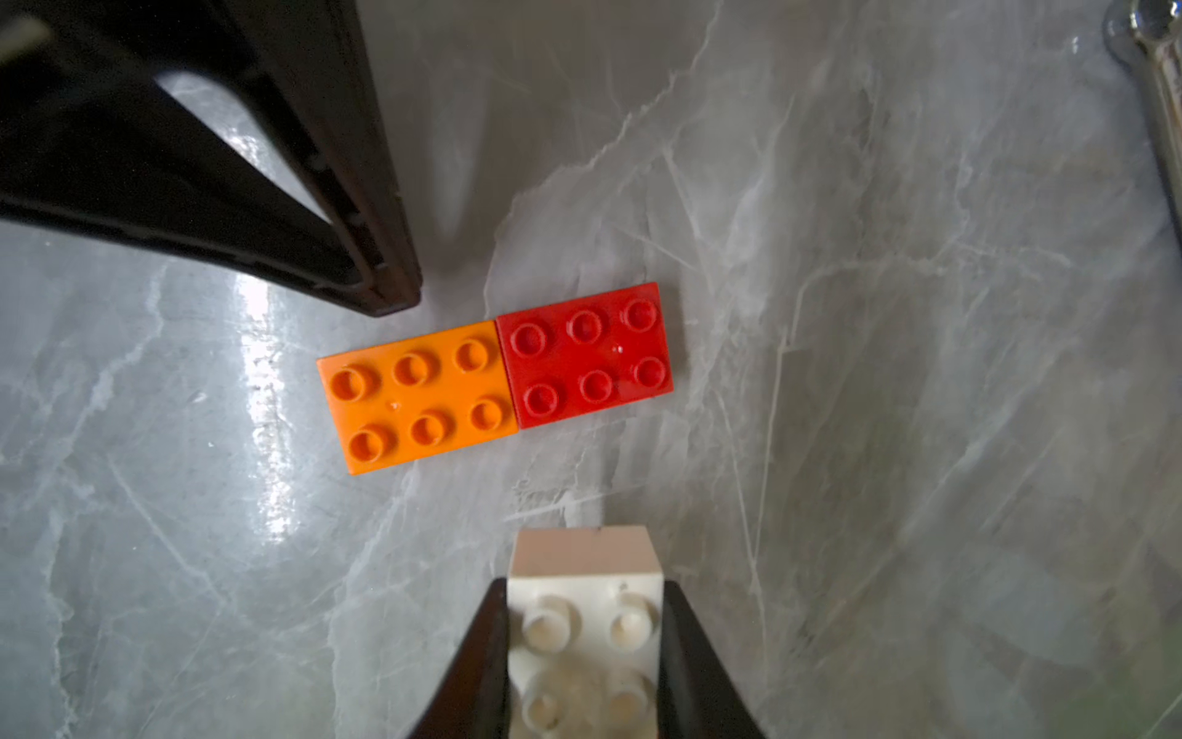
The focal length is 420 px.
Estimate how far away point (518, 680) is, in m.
0.08
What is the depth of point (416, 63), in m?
0.12
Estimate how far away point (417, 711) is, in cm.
14.9
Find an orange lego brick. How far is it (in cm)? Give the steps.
Position in the image: (420, 398)
Endpoints: (333, 417), (506, 376)
Size in the image = sqrt((506 - 333)^2 + (417 - 376)^2) = 178 px
Real size ≈ 4.7 cm
Depth = focal length * real size / size in the image = 420 * 4.7 / 178 = 11.1 cm
